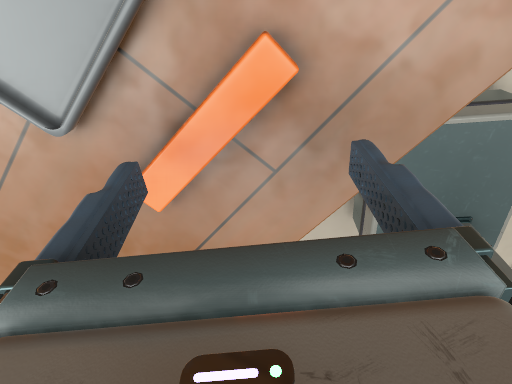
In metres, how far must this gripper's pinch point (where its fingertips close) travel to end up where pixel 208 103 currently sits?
0.041

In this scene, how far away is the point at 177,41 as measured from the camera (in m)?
0.163

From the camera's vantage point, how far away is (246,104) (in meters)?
0.167

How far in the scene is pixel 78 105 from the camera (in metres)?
0.169

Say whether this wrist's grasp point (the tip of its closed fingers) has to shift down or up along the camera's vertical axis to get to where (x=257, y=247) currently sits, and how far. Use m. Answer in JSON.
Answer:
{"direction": "down", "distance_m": 0.027}

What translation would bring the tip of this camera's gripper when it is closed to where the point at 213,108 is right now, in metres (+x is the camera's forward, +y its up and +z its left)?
(0.005, 0.033, 0.018)

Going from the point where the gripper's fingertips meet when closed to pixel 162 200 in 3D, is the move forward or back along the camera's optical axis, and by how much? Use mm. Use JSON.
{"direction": "forward", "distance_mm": 39}

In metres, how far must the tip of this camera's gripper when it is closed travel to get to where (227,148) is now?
0.037

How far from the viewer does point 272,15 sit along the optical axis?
0.155 meters

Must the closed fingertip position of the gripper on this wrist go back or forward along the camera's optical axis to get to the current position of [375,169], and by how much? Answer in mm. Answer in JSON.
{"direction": "back", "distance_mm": 33}

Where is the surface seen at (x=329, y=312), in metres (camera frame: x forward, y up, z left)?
(0.060, -0.024, -0.015)

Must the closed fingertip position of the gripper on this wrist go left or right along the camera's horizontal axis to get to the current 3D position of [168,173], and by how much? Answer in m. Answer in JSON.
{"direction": "left", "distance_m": 0.050}

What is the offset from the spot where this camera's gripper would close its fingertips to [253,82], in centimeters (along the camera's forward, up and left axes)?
(-0.3, 4.5, -0.4)

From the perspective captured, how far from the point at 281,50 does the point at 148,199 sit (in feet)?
0.408

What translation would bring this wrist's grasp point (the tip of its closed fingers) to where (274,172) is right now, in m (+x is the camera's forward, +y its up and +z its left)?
(0.040, 0.000, -0.018)

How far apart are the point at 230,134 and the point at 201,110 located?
0.069 feet

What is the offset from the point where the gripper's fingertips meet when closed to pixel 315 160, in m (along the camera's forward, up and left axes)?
(0.035, 0.007, -0.044)

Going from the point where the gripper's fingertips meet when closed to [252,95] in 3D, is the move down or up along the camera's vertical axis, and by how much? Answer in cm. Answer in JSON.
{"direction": "up", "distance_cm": 3.9}

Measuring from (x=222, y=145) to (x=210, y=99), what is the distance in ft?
0.090

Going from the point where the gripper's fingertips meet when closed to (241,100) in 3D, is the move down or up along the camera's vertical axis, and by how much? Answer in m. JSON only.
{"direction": "up", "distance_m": 0.037}
